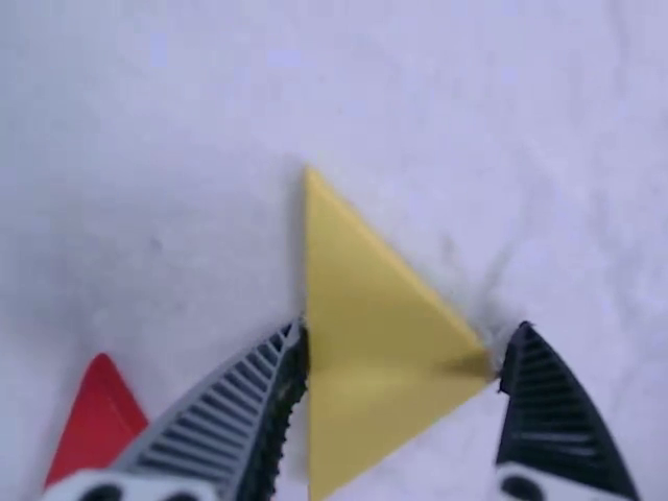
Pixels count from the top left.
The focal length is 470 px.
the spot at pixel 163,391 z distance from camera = 12.8 centimeters.
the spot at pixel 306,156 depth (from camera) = 10.2 centimeters.
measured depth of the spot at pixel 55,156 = 10.4 centimeters.
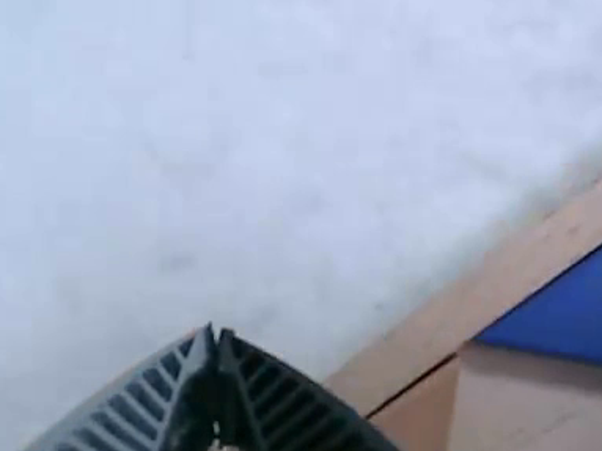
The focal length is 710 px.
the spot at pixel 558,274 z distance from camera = 13.0 centimeters.
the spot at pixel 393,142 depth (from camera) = 14.2 centimeters.
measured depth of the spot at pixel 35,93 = 14.5 centimeters.
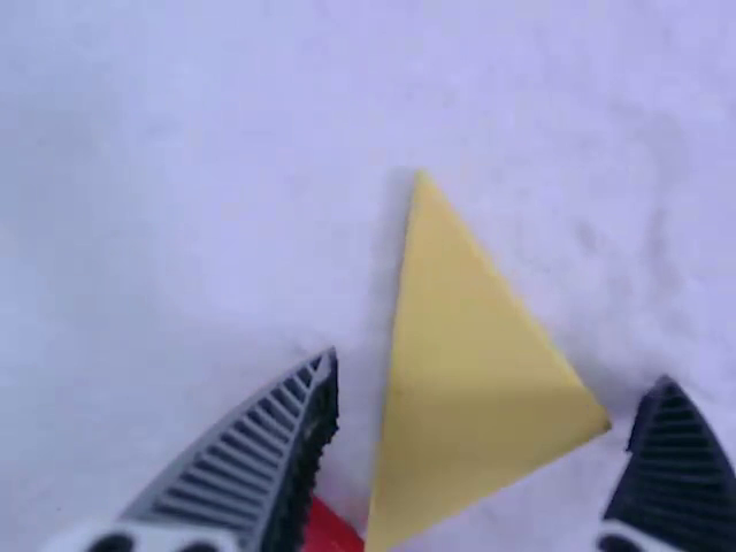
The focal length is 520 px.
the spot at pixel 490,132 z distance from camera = 10.1 centimeters.
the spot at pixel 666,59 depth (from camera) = 9.3 centimeters.
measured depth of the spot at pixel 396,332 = 11.5 centimeters.
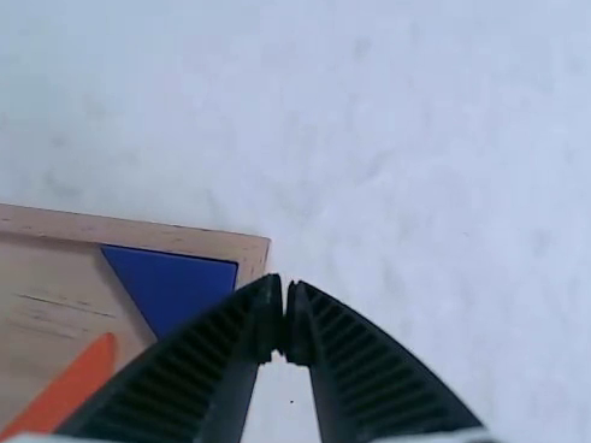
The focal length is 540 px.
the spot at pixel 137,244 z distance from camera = 18.6 centimeters.
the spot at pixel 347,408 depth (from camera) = 8.9 centimeters.
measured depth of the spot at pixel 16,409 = 18.0 centimeters.
